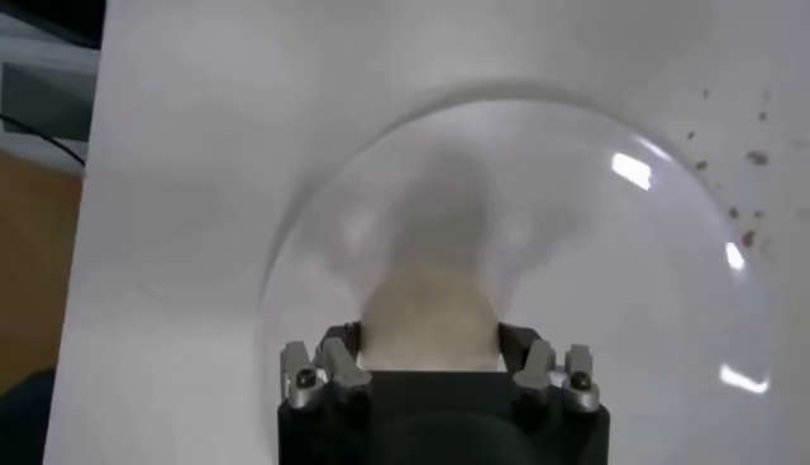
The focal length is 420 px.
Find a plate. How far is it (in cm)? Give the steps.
Position in the image: (519, 191)
Edges: (303, 212), (763, 326)
Span in the image = sqrt((763 - 303)^2 + (326 - 212)^2) = 474 px
True span: about 31.6 cm
Distance = focal length * true span / span in the image = 420 * 31.6 / 474 = 28.0 cm
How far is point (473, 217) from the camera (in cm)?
26.8
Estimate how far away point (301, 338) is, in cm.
25.6
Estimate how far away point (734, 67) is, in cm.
29.0
